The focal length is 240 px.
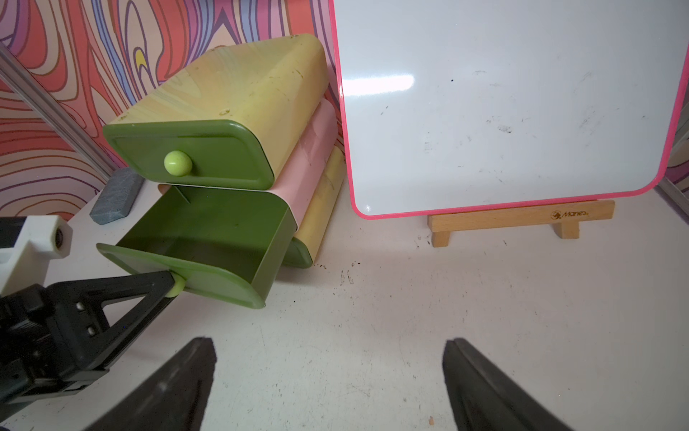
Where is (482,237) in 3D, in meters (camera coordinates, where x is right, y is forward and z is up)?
(0.213, 0.343, -0.030)

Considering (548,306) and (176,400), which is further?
(548,306)

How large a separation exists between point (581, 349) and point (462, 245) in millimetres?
147

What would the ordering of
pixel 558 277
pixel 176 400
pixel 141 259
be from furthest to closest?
1. pixel 558 277
2. pixel 141 259
3. pixel 176 400

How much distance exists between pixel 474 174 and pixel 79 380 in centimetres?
43.4

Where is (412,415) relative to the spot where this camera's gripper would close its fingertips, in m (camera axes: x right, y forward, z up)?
(0.078, 0.140, -0.132)

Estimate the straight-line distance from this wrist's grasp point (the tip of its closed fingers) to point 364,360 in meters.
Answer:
0.21

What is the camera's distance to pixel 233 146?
0.22m

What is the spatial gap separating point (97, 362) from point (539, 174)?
0.47 m

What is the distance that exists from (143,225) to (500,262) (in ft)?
1.54

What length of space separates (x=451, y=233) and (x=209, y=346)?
0.35m

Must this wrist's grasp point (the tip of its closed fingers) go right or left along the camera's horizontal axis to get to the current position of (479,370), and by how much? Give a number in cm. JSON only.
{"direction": "right", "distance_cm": 4.5}

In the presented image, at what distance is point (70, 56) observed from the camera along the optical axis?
497 millimetres

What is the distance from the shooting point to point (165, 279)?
23.6 centimetres

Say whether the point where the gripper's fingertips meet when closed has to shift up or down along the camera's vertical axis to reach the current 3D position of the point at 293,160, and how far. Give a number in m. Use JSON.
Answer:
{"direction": "up", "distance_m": 0.111}

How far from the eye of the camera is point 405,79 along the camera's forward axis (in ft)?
0.92

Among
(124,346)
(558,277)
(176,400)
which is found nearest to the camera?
(176,400)

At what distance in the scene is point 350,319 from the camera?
306mm

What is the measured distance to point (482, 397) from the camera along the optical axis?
7.2cm

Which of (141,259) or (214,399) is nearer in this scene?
(141,259)

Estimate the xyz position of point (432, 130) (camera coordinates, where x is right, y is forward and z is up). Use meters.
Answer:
(0.122, 0.293, 0.096)

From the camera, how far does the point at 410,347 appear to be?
27.3cm

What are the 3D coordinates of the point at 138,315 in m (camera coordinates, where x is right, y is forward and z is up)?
(-0.169, 0.211, -0.082)

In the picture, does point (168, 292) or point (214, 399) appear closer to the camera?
point (168, 292)

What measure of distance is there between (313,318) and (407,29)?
338 mm

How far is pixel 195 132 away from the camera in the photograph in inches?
8.60

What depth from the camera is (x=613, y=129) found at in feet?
0.87
